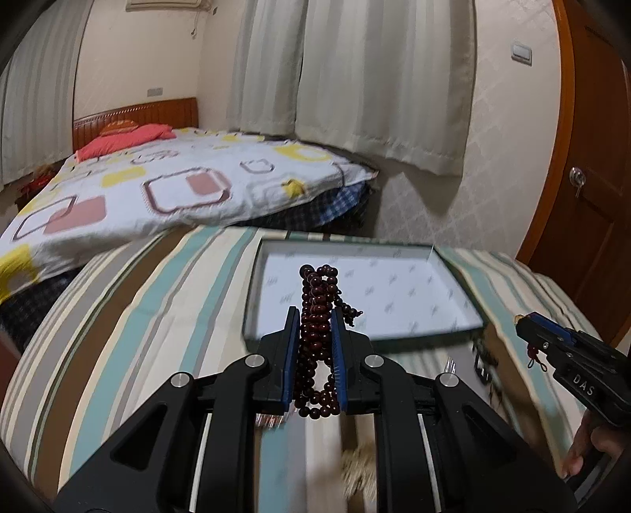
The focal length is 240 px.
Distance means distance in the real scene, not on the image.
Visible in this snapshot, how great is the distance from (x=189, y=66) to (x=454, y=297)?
2.933 meters

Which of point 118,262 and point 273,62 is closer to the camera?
point 118,262

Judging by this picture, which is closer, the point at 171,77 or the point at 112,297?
the point at 112,297

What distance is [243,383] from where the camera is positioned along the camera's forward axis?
0.062 meters

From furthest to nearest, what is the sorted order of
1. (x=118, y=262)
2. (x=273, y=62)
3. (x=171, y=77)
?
(x=171, y=77), (x=273, y=62), (x=118, y=262)

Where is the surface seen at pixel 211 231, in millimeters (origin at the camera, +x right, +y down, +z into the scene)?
(-233, -53, 507)

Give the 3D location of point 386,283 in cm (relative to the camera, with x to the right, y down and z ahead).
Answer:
(11.6, 4.8, 38.6)

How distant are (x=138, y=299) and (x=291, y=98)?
1.254 m

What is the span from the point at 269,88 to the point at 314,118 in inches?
13.44

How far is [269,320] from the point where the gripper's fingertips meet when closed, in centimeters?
18.7

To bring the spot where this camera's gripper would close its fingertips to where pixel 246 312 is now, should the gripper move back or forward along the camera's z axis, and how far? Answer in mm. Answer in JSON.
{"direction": "forward", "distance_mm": 138}

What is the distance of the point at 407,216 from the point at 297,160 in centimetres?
53.6

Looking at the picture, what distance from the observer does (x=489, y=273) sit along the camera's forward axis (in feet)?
1.454

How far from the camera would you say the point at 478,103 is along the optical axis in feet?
2.034

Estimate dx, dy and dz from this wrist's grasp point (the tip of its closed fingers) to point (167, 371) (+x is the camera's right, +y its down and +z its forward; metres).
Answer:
(-0.164, 0.094, 0.080)

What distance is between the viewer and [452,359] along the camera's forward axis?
263 millimetres

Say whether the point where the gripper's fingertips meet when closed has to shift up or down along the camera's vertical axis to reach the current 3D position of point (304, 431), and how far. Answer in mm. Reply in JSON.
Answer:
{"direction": "down", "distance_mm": 131}

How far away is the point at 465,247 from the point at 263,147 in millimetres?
1006

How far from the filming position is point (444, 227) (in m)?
0.921

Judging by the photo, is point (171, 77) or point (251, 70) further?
point (171, 77)

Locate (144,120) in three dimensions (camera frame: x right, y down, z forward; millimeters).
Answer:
(-1659, -1300, 1648)

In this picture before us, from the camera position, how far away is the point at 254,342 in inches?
9.41

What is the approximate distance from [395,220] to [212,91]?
6.845ft

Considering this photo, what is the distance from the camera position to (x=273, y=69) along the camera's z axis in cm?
102.7

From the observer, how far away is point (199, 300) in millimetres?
308

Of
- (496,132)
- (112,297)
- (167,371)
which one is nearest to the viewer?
(167,371)

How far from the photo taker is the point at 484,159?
699 millimetres
